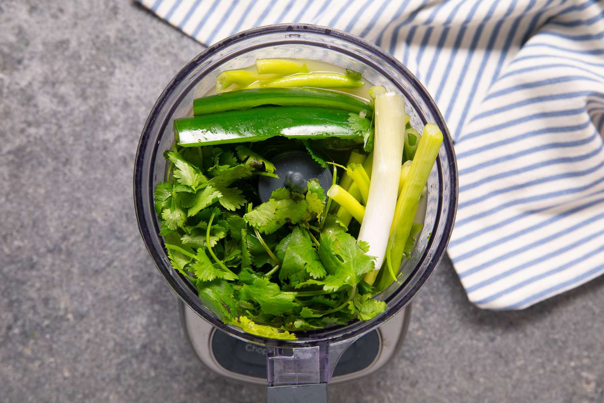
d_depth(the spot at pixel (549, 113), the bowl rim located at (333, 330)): 7.8 cm
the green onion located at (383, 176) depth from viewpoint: 36.6 cm
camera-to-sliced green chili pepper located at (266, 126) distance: 36.0 cm
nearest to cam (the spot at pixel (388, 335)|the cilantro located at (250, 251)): The cilantro located at (250, 251)
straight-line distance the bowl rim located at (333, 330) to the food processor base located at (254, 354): 8.7 cm
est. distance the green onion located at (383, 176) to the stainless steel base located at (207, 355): 16.6 cm
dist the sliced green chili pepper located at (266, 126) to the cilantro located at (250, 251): 5.9 cm
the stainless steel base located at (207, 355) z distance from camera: 45.6 cm
